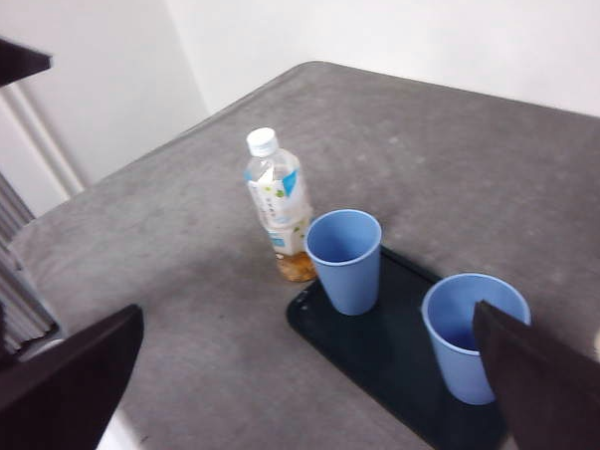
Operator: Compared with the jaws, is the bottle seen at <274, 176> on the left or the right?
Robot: left
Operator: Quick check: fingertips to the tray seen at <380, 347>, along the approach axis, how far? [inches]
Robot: around 11.6in
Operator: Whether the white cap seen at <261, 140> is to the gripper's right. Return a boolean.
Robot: false
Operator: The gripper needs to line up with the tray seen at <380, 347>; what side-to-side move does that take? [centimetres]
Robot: right 7.9cm
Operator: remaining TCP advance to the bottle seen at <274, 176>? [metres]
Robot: around 0.355m
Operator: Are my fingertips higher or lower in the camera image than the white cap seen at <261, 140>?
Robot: lower
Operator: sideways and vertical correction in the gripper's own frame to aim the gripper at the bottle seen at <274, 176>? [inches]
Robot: left 1.4in / down 2.7in
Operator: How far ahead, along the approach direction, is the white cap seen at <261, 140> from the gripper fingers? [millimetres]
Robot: around 354mm
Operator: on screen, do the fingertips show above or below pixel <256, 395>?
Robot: above
